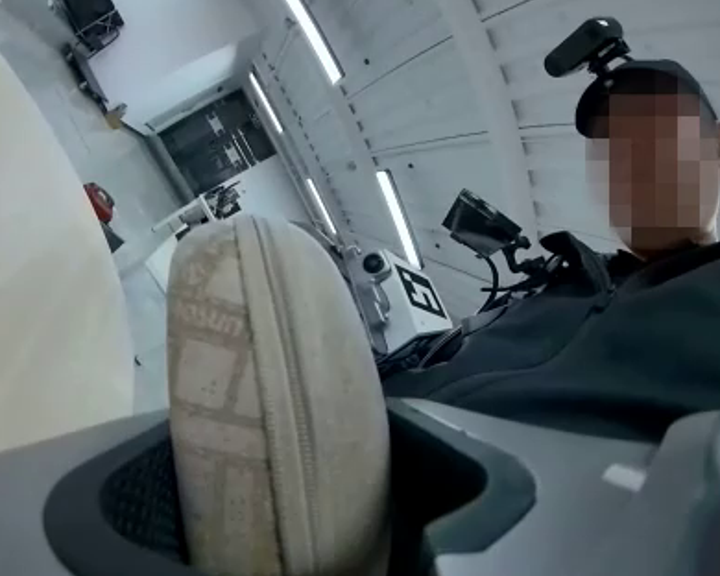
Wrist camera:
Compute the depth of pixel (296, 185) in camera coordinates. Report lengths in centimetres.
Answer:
497.7 cm.
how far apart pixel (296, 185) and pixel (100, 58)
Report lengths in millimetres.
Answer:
4001 mm.
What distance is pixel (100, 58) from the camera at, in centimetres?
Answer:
212.0 cm.
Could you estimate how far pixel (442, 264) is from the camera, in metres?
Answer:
3.594 m.
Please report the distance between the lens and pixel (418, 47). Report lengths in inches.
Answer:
71.1 in.
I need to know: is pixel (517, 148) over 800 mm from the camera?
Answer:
Yep.
